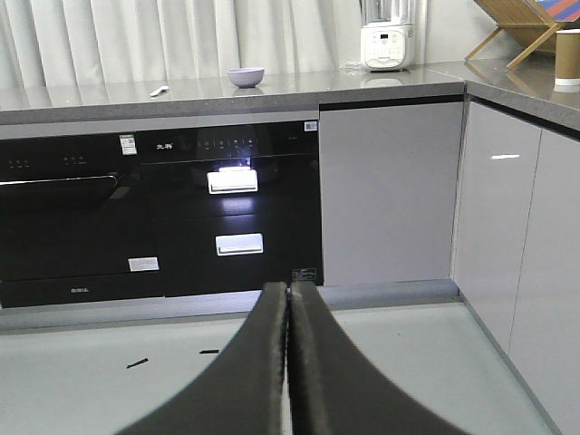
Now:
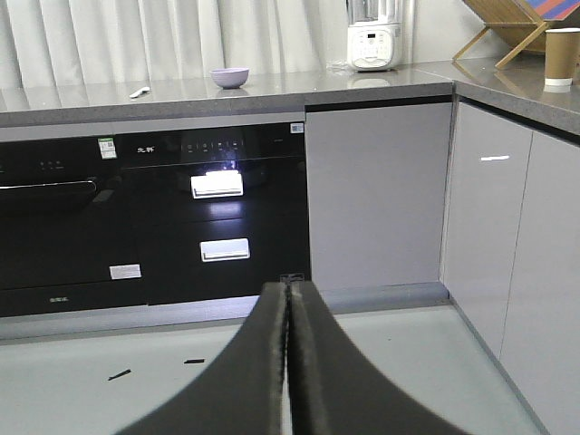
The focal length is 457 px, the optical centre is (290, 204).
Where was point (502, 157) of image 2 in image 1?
[512, 155]
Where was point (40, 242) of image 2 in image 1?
[62, 235]
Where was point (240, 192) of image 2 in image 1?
[255, 188]
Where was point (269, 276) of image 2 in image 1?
[281, 271]
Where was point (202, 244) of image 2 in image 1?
[217, 238]
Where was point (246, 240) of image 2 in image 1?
[259, 235]
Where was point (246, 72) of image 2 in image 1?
[262, 72]
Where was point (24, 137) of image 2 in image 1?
[48, 133]
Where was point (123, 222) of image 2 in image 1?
[142, 216]
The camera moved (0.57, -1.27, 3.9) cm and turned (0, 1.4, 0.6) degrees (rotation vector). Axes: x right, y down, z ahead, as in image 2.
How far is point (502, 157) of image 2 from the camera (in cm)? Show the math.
Same point in image 1: (512, 155)
Lens distortion: small
Without the rotation = (512, 155) rotated by (0, -1.4, -0.6) degrees = (498, 153)
Parallax in x = 498 - 502 = -4 px, too small to triangulate
Estimated depth ≈ 114.6 cm
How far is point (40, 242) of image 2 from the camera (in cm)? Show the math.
Same point in image 1: (62, 235)
Lens distortion: small
Without the rotation = (62, 235) rotated by (0, -1.4, -0.6) degrees = (48, 238)
Parallax in x = 48 - 40 = 8 px, too small to triangulate
Estimated depth ≈ 150.9 cm
